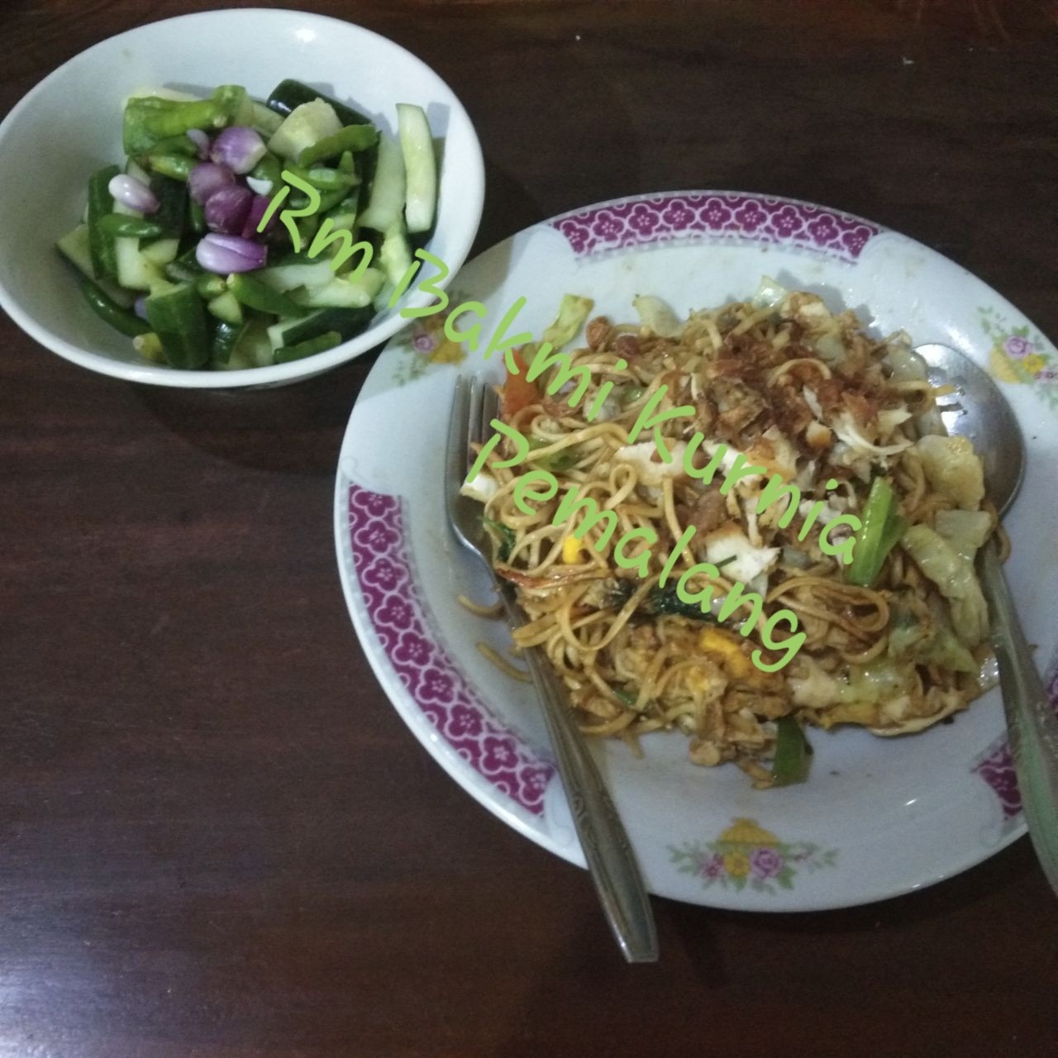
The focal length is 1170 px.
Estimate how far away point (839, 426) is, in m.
0.38
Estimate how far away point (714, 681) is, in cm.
35.8
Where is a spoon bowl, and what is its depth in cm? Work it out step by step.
Location: (979, 420)
Opposite edges: (934, 344), (1017, 492)
Size in pixels = sqrt((1017 - 934)^2 + (492 - 344)^2) = 170 px
Real size ≈ 5.6 cm
Depth = focal length * real size / size in pixels = 1170 * 5.6 / 170 = 38.5 cm
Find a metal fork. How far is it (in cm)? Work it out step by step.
Location: (555, 706)
Opposite edges: (458, 380), (645, 960)
Size in pixels = sqrt((645 - 458)^2 + (960 - 380)^2) = 609 px
Real size ≈ 16.7 cm
Depth = focal length * real size / size in pixels = 1170 * 16.7 / 609 = 32.1 cm
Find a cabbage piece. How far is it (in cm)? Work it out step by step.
Location: (950, 581)
Opposite edges: (915, 526), (984, 637)
Size in pixels = sqrt((984 - 915)^2 + (637 - 526)^2) = 131 px
Real size ≈ 4.1 cm
Depth = focal length * real size / size in pixels = 1170 * 4.1 / 131 = 36.6 cm
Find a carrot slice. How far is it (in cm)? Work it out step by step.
Location: (518, 389)
Opposite edges: (509, 421), (521, 352)
Size in pixels = sqrt((521 - 509)^2 + (421 - 352)^2) = 70 px
Real size ≈ 2.4 cm
Depth = focal length * real size / size in pixels = 1170 * 2.4 / 70 = 40.1 cm
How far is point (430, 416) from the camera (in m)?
0.38
